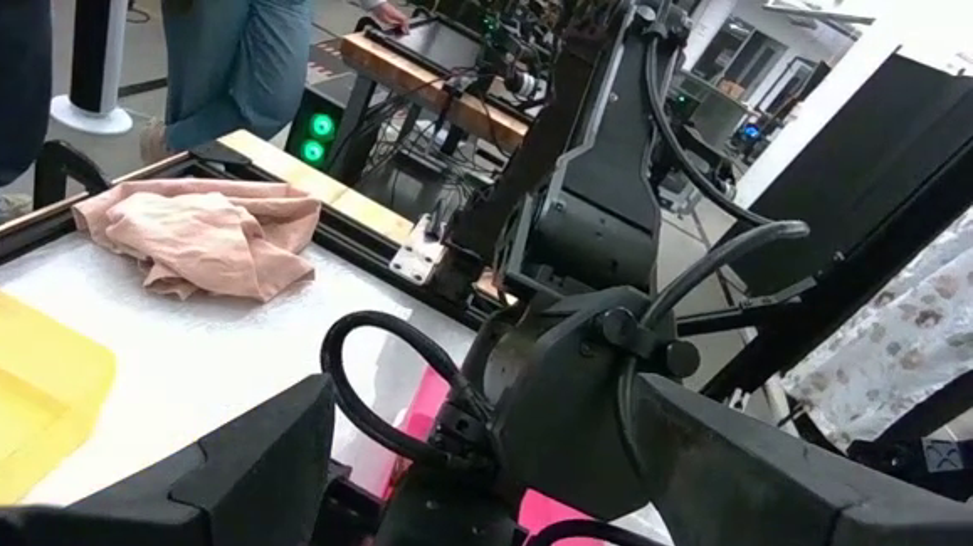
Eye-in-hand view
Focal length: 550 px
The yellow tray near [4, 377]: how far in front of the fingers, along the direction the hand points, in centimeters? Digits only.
26
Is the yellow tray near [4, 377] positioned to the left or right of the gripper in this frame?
left
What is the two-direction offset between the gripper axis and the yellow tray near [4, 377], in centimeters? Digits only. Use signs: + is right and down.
[-33, 13]
